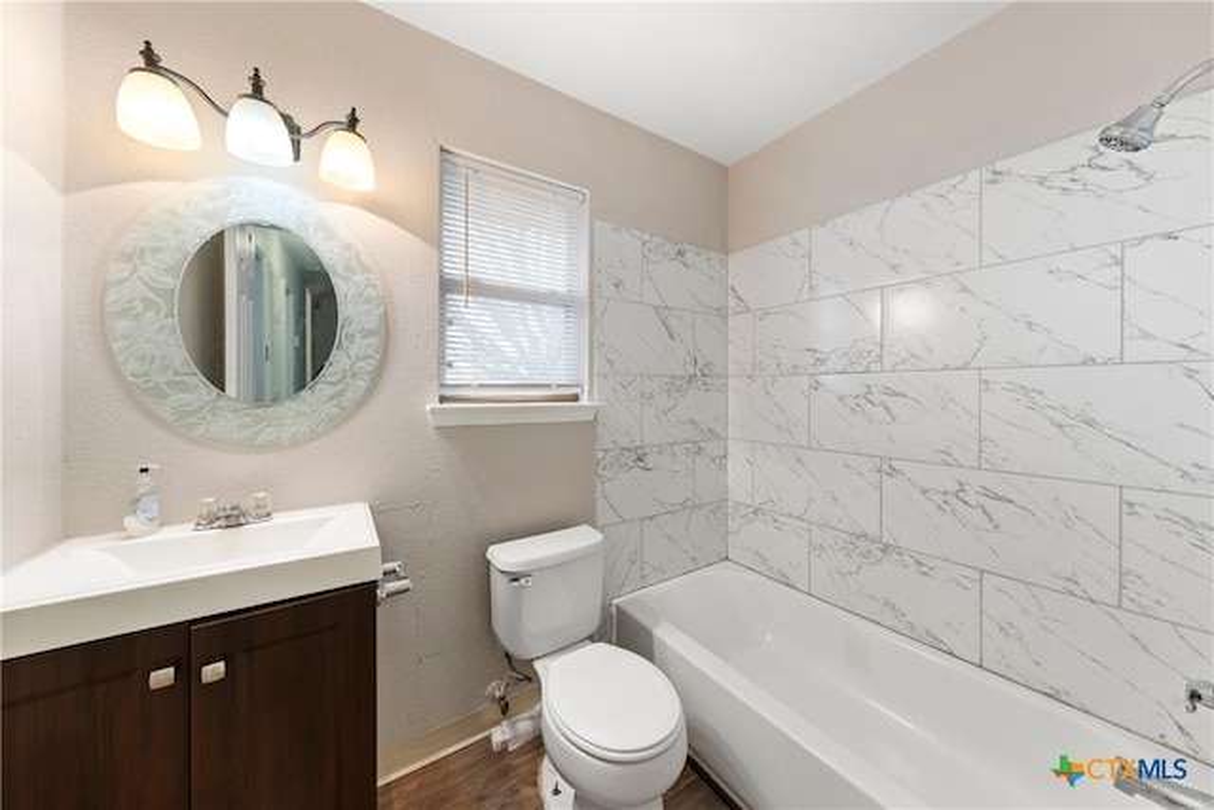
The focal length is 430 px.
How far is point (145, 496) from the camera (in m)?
1.089
